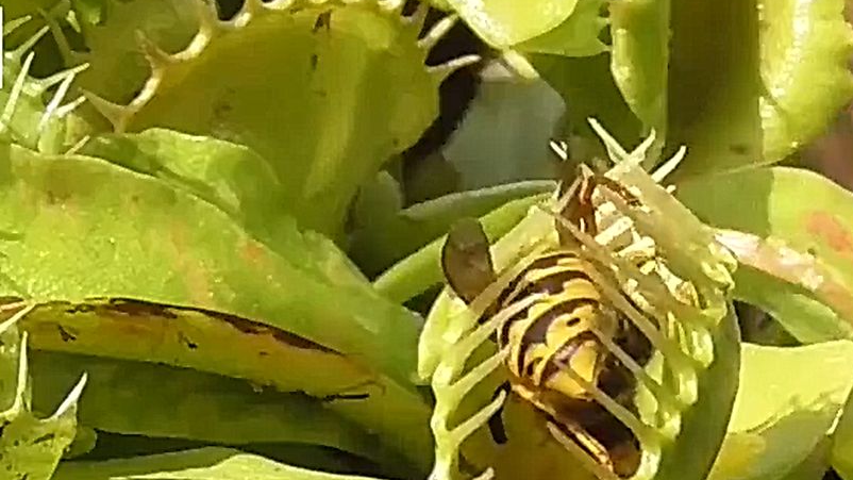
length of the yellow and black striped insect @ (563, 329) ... 0.5 inches.
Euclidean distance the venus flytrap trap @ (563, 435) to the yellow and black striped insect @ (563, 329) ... 0.2 inches.
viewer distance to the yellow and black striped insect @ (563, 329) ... 5.1 inches.
